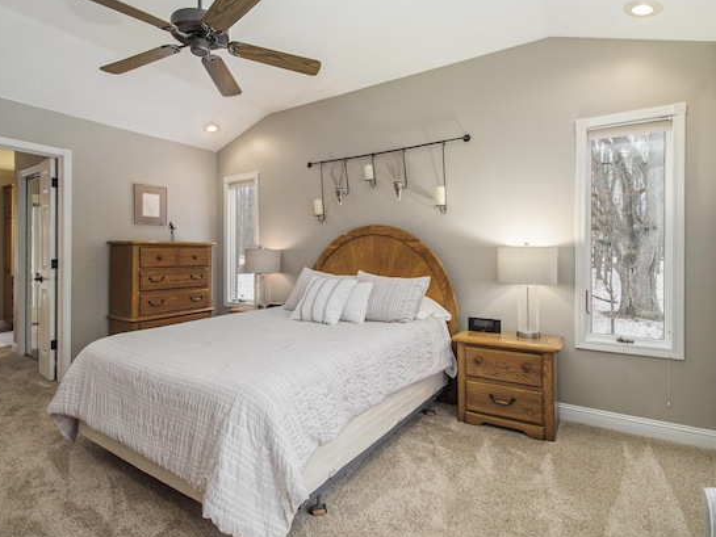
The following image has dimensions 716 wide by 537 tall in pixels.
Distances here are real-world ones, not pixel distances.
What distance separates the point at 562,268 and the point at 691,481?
1.44 metres

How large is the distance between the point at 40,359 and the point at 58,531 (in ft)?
9.94

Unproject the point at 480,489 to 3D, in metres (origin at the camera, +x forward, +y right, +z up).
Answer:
(2.27, 0.63, -1.15)

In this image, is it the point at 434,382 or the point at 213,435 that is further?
the point at 434,382

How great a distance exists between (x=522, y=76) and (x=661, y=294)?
1865 mm

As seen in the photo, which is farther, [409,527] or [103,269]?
[103,269]

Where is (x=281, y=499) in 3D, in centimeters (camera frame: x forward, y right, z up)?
(165, -30, -90)

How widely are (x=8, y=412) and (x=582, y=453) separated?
4.09m

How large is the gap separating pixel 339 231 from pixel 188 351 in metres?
2.33

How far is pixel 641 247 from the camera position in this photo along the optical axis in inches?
120

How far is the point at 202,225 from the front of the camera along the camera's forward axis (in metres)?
5.22

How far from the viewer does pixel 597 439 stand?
2.91 m

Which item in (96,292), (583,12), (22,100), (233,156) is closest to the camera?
(583,12)

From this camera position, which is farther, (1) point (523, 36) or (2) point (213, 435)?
(1) point (523, 36)

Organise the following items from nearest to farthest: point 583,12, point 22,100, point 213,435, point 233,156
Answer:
point 213,435 → point 583,12 → point 22,100 → point 233,156

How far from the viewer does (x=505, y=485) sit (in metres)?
2.31

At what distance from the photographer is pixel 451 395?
3.54 m

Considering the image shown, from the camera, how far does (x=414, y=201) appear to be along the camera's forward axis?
12.7ft

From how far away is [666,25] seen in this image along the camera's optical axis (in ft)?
8.82

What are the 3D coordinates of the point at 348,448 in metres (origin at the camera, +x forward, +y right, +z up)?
(2.24, -0.05, -0.94)

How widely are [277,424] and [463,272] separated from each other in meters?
2.35

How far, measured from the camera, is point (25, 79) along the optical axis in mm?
3364

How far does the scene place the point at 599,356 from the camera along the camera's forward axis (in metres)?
3.14
